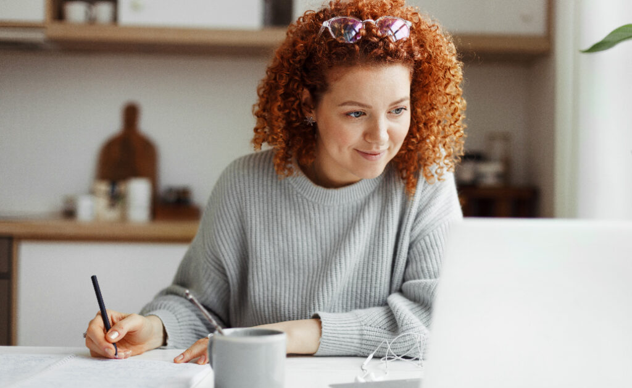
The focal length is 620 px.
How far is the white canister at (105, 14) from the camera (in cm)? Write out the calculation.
Edge pixels: (91, 12), (115, 12)
Physical size ≈ 10.3 cm
Size in the image = 115 - 91 = 24 px
Depth = focal length · physical size / size in the image = 620 · 10.3 / 24 = 266.1 cm
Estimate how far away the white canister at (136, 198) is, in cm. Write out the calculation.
Edge pixels: (138, 177), (138, 223)
Physical size ≈ 19.7 cm
Size in the image = 223 - 177 = 46 px
Depth = focal length · physical size / size in the image = 620 · 19.7 / 46 = 265.5 cm
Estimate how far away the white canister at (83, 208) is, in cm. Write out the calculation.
Edge pixels: (85, 194), (85, 222)
Physical size ≈ 11.9 cm
Size in the image = 222 - 194 = 28 px
Depth = focal length · physical size / size in the image = 620 · 11.9 / 28 = 263.5 cm
